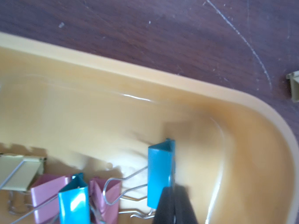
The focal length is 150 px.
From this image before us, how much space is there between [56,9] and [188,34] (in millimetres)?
120

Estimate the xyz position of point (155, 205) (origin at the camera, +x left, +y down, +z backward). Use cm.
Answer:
(-0.5, 7.2, -12.2)

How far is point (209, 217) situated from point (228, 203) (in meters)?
0.029

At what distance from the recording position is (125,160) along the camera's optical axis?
147mm

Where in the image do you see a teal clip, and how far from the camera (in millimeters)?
(160, 172), 118 millimeters

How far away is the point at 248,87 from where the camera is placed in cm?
13.6

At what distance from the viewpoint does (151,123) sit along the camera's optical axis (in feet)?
0.469

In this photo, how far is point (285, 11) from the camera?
12.7cm

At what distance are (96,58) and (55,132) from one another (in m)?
0.104

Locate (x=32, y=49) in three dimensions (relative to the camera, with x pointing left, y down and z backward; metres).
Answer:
(0.055, -0.028, -0.078)

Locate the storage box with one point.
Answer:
(109, 63)

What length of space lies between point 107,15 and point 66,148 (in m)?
0.121

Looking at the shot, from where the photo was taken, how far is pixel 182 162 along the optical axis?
0.473 feet

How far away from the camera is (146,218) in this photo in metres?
0.151

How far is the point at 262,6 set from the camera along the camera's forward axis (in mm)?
129

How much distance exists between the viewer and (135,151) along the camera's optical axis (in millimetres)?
146
